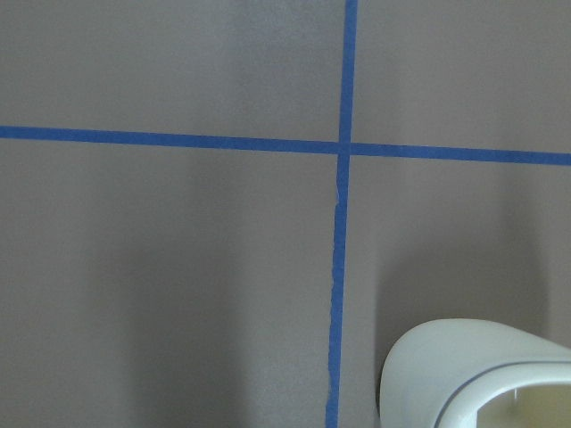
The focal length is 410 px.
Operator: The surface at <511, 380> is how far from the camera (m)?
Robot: 0.202
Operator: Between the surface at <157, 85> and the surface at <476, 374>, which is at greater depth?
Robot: surface at <157, 85>
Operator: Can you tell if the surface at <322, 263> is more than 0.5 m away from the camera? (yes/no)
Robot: no
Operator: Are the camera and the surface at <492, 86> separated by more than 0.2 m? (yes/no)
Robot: yes
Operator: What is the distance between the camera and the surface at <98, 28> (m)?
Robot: 0.338
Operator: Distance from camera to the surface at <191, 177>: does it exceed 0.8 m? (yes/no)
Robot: no
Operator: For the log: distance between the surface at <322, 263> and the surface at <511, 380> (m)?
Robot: 0.164
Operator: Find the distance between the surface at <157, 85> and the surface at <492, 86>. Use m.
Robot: 0.277
